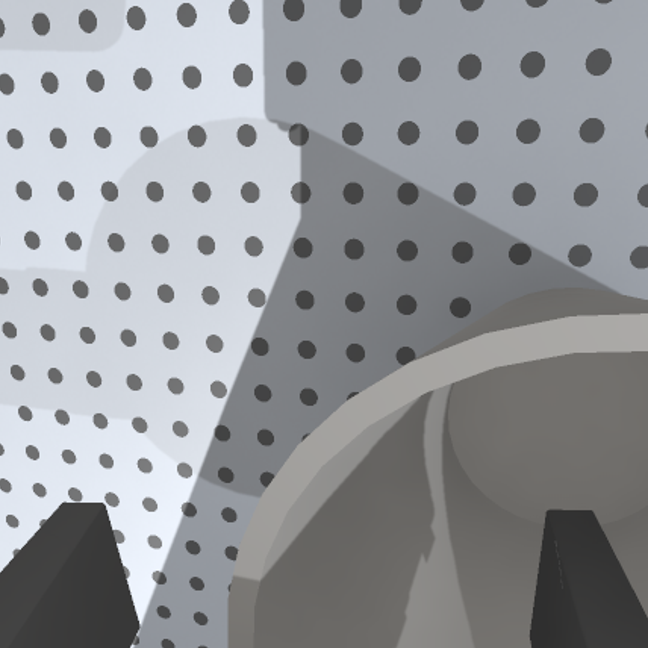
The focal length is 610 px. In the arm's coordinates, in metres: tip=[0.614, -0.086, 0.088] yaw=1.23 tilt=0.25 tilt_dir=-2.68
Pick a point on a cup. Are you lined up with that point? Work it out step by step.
Cup: at (610, 435)
Where the gripper would land: (348, 530)
Gap right in the image ≈ 0.043 m
Gap up in the image ≈ 0.001 m
Image right, in the arm's axes = (cos(yaw), sin(yaw)) = (cos(1.23), sin(1.23)) = (0.334, 0.942)
Image up, in the arm's axes = (-sin(yaw), cos(yaw)) = (-0.942, 0.334)
Move = gap right × image right + gap up × image up = 0.043 × (0.334, 0.942) + 0.001 × (-0.942, 0.334) = (0.013, 0.041) m
Target = tip + move = (0.614, -0.086) + (0.013, 0.041) = (0.627, -0.045) m
Length of the move = √(0.013² + 0.041²) = 0.043 m
Lined up (within 0.02 m)? 0.043 ≥ 0.02, so no
